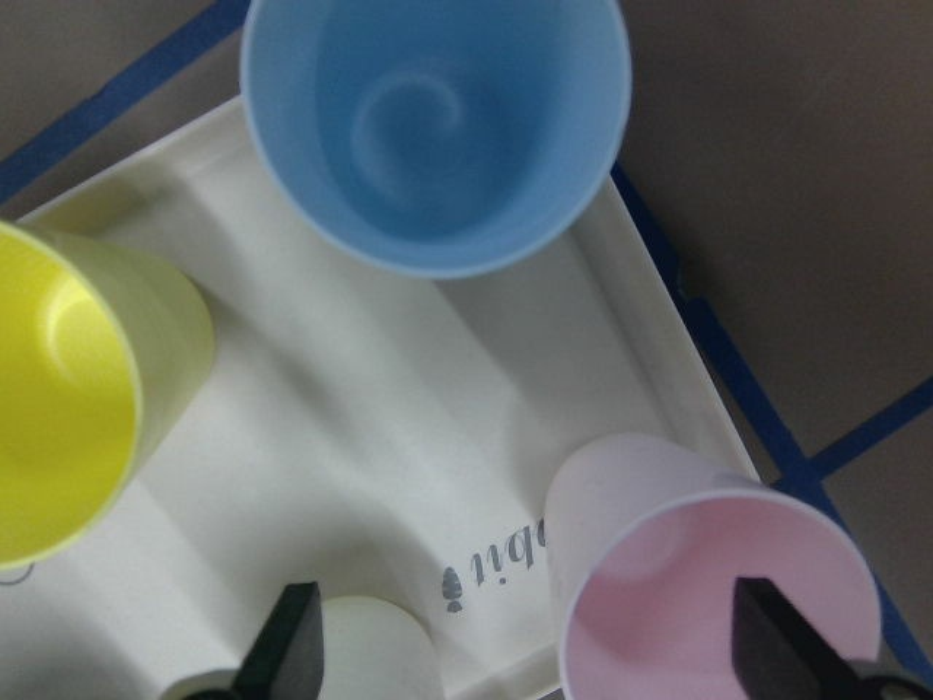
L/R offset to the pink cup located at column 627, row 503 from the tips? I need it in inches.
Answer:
Right 1.1 inches.
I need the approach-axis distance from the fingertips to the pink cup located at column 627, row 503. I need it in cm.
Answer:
1.1 centimetres.
